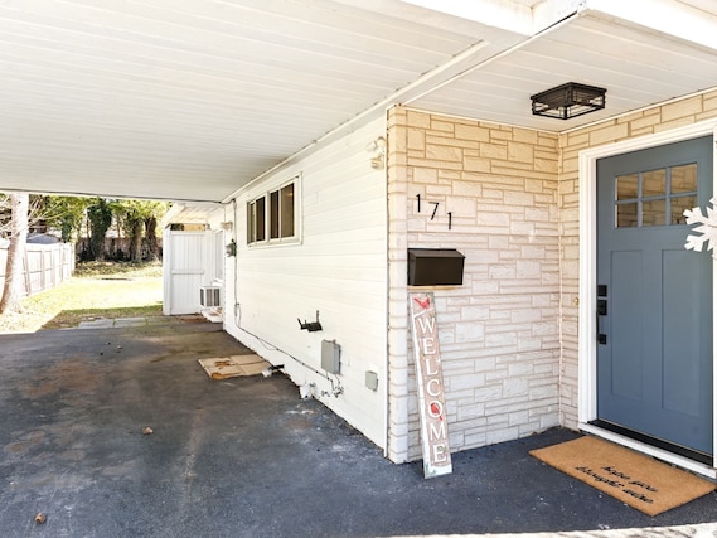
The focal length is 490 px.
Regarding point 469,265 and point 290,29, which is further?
point 469,265

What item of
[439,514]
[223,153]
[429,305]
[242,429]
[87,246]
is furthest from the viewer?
[87,246]

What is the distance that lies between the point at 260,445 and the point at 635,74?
367 centimetres

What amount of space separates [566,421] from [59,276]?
2010 cm

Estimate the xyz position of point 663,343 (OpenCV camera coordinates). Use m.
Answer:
(2.19, 0.53, 3.44)

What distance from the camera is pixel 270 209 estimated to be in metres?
6.84

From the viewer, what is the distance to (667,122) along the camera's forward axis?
10.9 ft

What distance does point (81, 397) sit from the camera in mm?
5271

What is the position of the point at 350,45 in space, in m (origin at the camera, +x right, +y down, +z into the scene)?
(-0.04, -1.17, 2.56)

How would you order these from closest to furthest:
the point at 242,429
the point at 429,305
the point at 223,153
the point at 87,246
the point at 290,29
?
the point at 290,29
the point at 429,305
the point at 242,429
the point at 223,153
the point at 87,246

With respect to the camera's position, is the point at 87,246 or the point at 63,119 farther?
the point at 87,246

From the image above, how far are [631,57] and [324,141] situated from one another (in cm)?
283

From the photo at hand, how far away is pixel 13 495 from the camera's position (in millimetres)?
3133

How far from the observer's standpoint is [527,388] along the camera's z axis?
402 centimetres

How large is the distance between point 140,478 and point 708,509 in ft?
11.7

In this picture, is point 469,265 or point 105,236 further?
point 105,236

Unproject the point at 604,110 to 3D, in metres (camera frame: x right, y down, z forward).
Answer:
(1.80, -1.16, 3.52)

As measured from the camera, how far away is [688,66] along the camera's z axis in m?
2.66

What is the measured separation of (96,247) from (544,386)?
87.4 feet

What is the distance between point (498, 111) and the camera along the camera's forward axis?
360cm

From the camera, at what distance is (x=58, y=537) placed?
267 centimetres

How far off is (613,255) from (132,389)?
5.09m

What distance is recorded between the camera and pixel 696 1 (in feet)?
7.29
